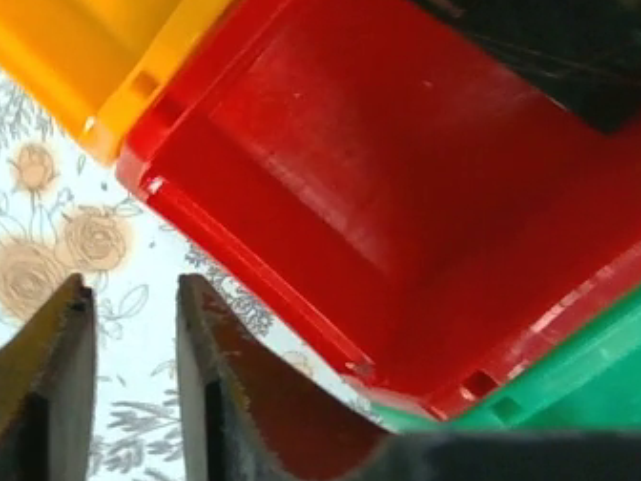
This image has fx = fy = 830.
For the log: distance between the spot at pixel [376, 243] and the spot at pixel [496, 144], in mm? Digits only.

55

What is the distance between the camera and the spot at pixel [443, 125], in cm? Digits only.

28.8

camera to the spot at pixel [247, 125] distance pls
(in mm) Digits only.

298

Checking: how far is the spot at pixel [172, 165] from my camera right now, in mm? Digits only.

271

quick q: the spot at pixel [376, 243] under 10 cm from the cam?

No

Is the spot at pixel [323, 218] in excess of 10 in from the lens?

Yes

